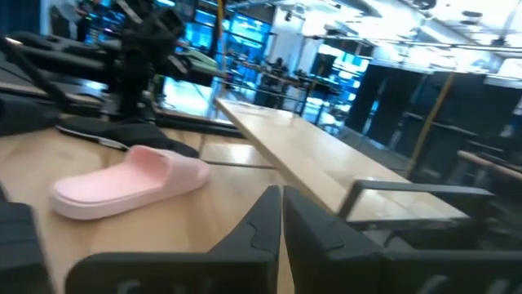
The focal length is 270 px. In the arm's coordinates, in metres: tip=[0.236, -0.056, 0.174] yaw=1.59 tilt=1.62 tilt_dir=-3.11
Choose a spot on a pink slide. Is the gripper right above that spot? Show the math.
Pink slide: pixel (157, 175)
Spot straight below the gripper: below the picture
Offset right in the picture ≈ -0.137 m
Offset up in the picture ≈ 0.280 m
Picture right, in the arm's axes = (cos(yaw), sin(yaw)) = (cos(1.59), sin(1.59)) = (-0.019, 1.000)
Picture up, in the arm's axes = (-sin(yaw), cos(yaw)) = (-1.000, -0.019)
Move = offset right * picture right + offset up * picture up = -0.137 * (-0.019, 1.000) + 0.280 * (-1.000, -0.019) = (-0.277, -0.142) m
Goal = tip + move = (0.236, -0.056) + (-0.277, -0.142) = (-0.041, -0.198) m
Length of the move = sqrt((-0.277)^2 + (-0.142)^2) = 0.311 m
Lined up (within 0.02 m)? 0.311 >= 0.02, so no
